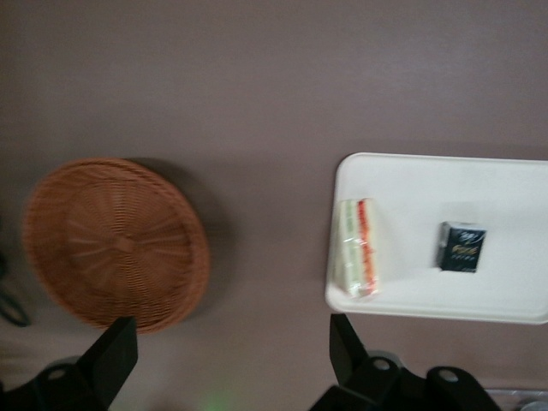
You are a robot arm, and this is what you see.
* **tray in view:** yes
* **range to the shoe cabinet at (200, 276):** not visible
